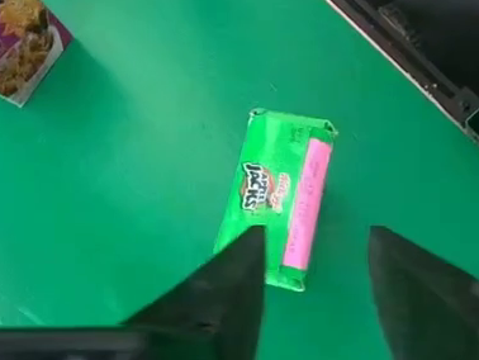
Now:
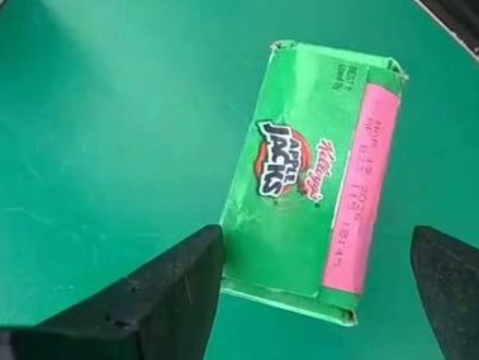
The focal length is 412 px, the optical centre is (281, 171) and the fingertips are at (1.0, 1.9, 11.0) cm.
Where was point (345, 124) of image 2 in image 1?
[296, 163]
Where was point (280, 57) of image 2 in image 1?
[256, 121]
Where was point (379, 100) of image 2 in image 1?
[318, 149]
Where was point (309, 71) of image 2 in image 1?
[273, 131]
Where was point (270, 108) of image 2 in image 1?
[250, 154]
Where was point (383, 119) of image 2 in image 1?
[320, 160]
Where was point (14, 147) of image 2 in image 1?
[67, 164]
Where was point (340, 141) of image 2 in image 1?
[293, 174]
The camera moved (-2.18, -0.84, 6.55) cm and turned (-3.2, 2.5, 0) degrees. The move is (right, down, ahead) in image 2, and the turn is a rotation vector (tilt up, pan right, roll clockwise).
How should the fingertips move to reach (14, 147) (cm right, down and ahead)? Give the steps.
Same point in image 1: (67, 164)
Lens distortion: small
With the camera's turn undone = (67, 164) rotated by (3.2, -2.5, 0) degrees = (43, 140)
Shift in x = 43 - 14 = 29 px
Pixels from centre = 43 - 281 = -238 px
Depth = (focal length * move right - pixels from centre * move ahead) / shift = (412 * (-2.18) - (-238) * 6.55) / 29 = (-898.16 - (-1558.9)) / 29 = 660.74 / 29 = 22.8 cm
Right of the camera = (x - centre x) * depth / focal length = (14 - 281) * 22.8 / 412 = -14.8 cm
Down from the camera = (y - centre y) * depth / focal length = (147 - 171) * 22.8 / 412 = -1.3 cm
Offset = (right, down, depth) - fingertips = (-14.8, -1.3, 22.8) - (1.0, 1.9, 11.0) = (-15.8, -3.2, 11.8) cm
Would closing now pinch that exact spot? no
